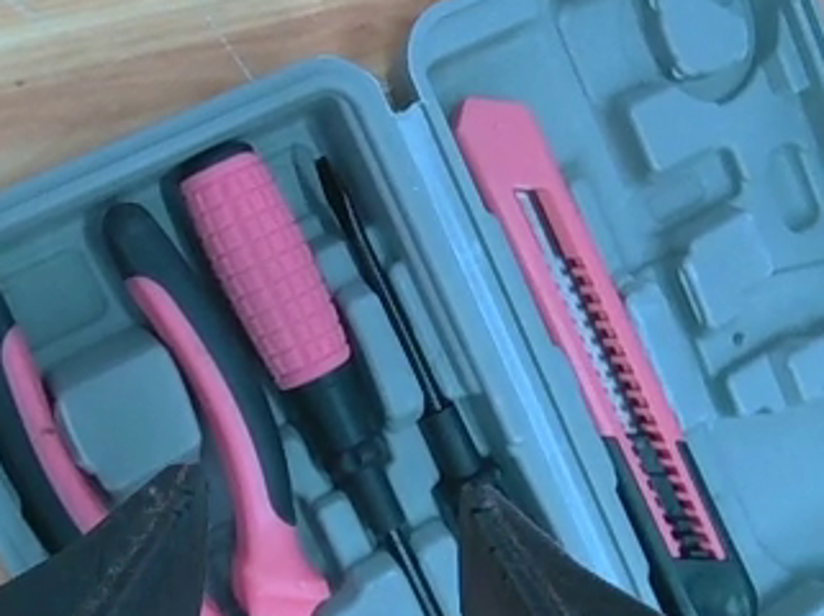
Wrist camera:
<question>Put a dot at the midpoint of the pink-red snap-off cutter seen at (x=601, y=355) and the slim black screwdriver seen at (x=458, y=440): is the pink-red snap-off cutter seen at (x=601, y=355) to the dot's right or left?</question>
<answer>right</answer>
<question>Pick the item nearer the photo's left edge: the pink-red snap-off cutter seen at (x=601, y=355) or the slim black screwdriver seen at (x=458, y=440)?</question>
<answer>the slim black screwdriver</answer>
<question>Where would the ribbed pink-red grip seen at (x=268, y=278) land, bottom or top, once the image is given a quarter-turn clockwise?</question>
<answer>top</answer>
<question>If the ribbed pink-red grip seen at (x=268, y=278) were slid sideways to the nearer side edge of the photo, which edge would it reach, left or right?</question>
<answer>left</answer>
